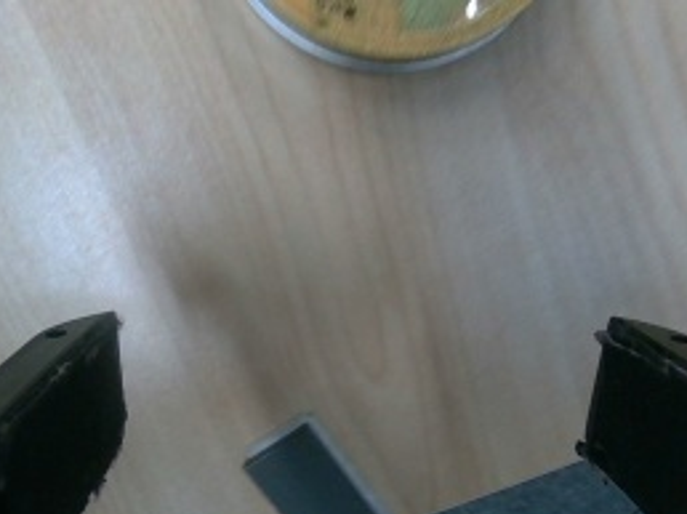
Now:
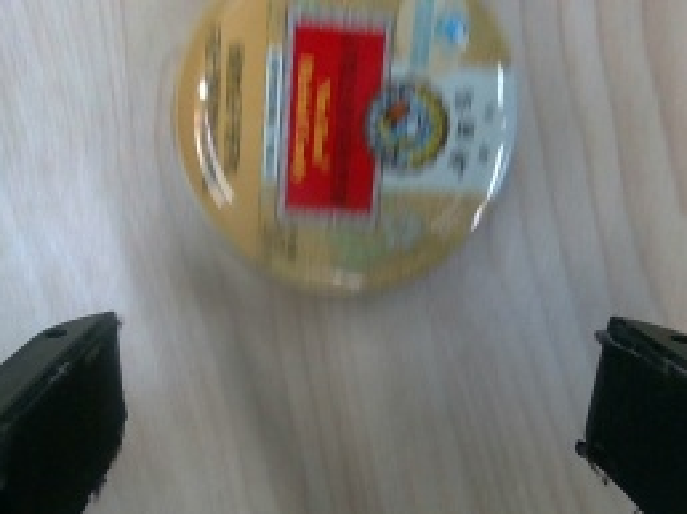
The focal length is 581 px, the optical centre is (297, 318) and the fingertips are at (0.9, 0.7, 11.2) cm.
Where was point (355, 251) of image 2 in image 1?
[421, 12]
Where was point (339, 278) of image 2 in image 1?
[404, 40]
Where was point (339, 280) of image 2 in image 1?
[404, 44]
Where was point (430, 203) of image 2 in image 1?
out of view
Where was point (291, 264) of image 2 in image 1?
[350, 24]
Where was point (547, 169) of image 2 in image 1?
out of view
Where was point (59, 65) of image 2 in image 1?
out of view
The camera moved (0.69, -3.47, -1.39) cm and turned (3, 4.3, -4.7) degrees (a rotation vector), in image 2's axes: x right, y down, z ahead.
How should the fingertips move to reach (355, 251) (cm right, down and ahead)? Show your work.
Match in image 1: (421, 12)
Lens distortion: small
Without the rotation = (421, 12) rotated by (-3, -4.3, 4.7) degrees = (396, 63)
Parallax in y = 63 - 251 = -188 px
Pixels from centre = 63 - 318 = -255 px
Depth = (focal length * move down - pixels from centre * move ahead) / parallax = (581 * (-3.47) - (-255) * (-1.39)) / (-188) = (-2016.07 - 354.45) / (-188) = -2370.52 / (-188) = 12.6 cm
Right of the camera = (x - centre x) * depth / focal length = (355 - 297) * 12.6 / 581 = 1.3 cm
Down from the camera = (y - centre y) * depth / focal length = (251 - 318) * 12.6 / 581 = -1.5 cm
Offset = (right, down, depth) - fingertips = (1.3, -1.5, 12.6) - (0.9, 0.7, 11.2) = (0.4, -2.2, 1.4) cm
Between the fingers? no
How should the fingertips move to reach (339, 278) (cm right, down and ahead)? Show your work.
Match in image 1: (404, 40)
Lens distortion: small
Without the rotation = (404, 40) rotated by (-3, -4.3, 4.7) degrees = (378, 87)
Parallax in y = 87 - 278 = -191 px
Pixels from centre = 87 - 318 = -231 px
Depth = (focal length * move down - pixels from centre * move ahead) / parallax = (581 * (-3.47) - (-231) * (-1.39)) / (-191) = (-2016.07 - 321.09) / (-191) = -2337.16 / (-191) = 12.2 cm
Right of the camera = (x - centre x) * depth / focal length = (339 - 297) * 12.2 / 581 = 0.9 cm
Down from the camera = (y - centre y) * depth / focal length = (278 - 318) * 12.2 / 581 = -0.8 cm
Offset = (right, down, depth) - fingertips = (0.9, -0.8, 12.2) - (0.9, 0.7, 11.2) = (0.0, -1.5, 1.0) cm
Between the fingers? maybe
